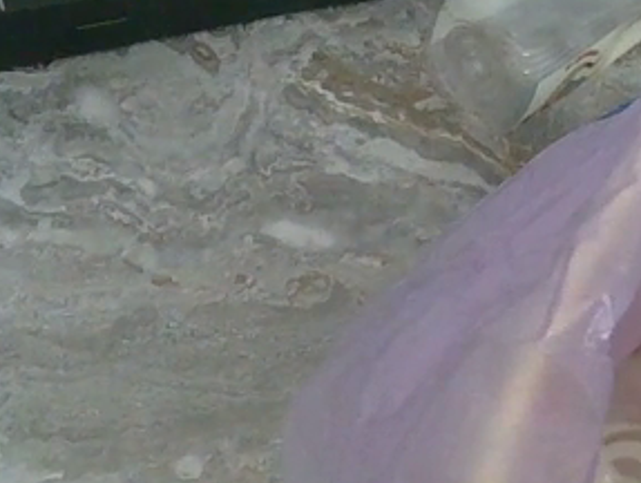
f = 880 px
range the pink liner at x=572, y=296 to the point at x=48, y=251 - 34.7 cm
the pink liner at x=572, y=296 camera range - 7.3 cm
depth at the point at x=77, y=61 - 42.7 cm
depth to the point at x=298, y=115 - 42.9 cm
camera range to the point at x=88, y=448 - 36.2 cm
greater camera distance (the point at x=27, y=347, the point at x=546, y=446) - the point at x=27, y=347
